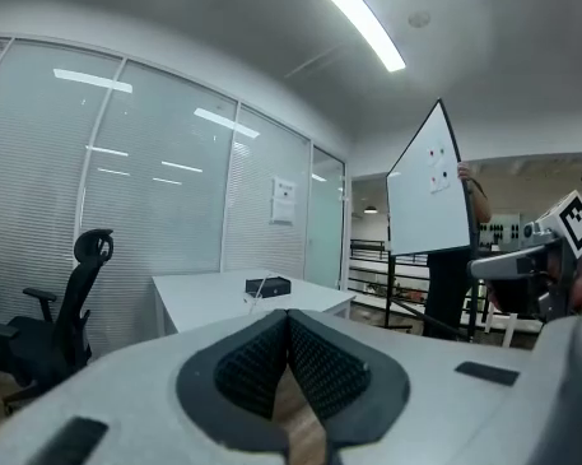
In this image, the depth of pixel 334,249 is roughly 295.0 cm.
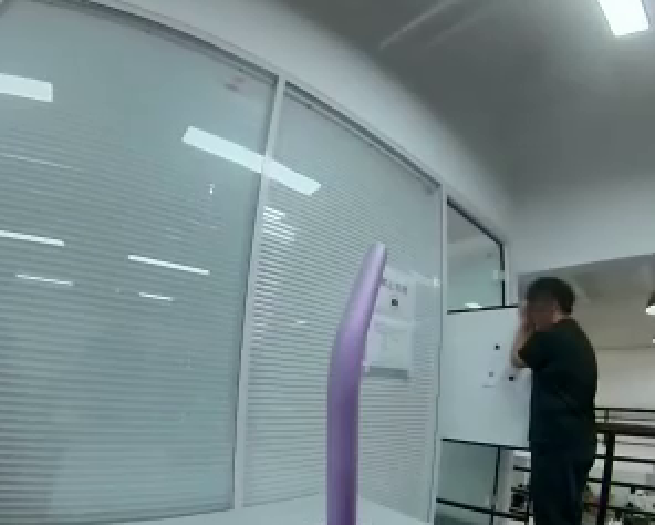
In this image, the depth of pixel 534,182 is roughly 270.0 cm.
